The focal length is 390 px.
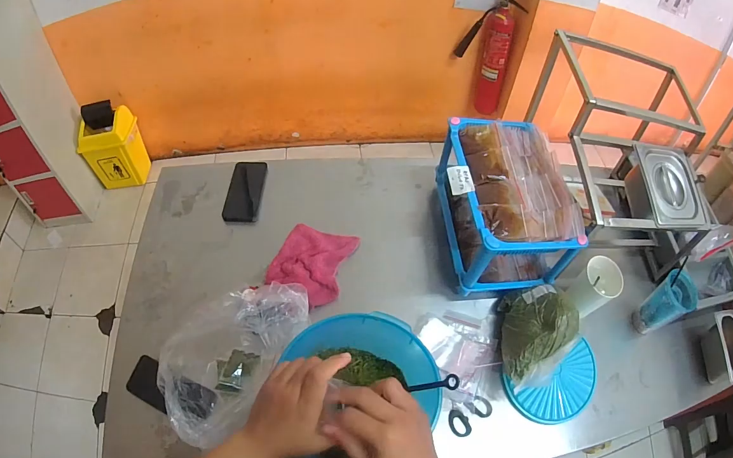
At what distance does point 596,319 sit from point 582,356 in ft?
0.484

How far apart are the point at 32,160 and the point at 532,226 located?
6.388 ft

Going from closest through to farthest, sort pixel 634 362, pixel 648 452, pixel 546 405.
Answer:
1. pixel 546 405
2. pixel 634 362
3. pixel 648 452

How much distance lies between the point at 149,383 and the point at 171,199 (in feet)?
1.392

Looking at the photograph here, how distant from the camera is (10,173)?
4.227 feet

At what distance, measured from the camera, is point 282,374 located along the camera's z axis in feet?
1.170

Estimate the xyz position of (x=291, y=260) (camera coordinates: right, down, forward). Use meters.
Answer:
(-0.143, 0.060, 0.731)

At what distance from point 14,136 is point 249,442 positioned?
173.3 centimetres

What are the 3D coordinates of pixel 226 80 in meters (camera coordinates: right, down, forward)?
(-0.634, -0.692, 1.622)

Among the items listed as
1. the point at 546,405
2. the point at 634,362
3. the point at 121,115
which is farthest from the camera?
the point at 121,115

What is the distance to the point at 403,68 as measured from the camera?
169.9cm

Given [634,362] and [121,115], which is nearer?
[634,362]

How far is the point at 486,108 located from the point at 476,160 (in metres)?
1.270

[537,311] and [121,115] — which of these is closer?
[537,311]

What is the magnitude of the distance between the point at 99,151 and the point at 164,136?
1.224ft

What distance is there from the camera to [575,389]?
607 mm

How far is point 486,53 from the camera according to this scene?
1.577m

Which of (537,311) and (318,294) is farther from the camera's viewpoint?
(318,294)

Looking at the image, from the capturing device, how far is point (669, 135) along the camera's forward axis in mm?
2376

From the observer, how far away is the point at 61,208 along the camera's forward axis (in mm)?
1545

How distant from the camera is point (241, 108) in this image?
5.826 ft

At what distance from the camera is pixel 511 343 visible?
0.643m

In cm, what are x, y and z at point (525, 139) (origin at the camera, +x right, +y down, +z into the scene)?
(31.9, -17.8, 71.8)
